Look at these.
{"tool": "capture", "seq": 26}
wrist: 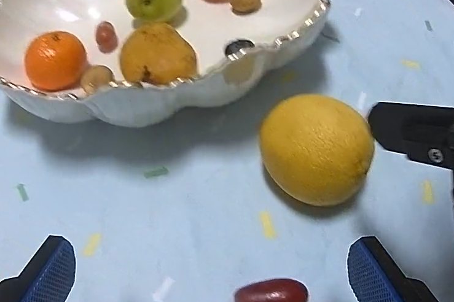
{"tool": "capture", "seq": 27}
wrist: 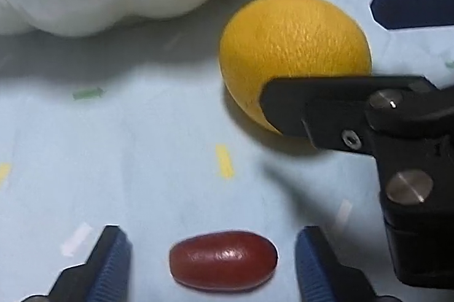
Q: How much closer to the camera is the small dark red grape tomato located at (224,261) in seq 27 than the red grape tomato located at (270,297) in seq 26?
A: 4.5 cm
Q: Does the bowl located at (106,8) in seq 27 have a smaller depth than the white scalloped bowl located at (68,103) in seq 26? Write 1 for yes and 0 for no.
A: 1
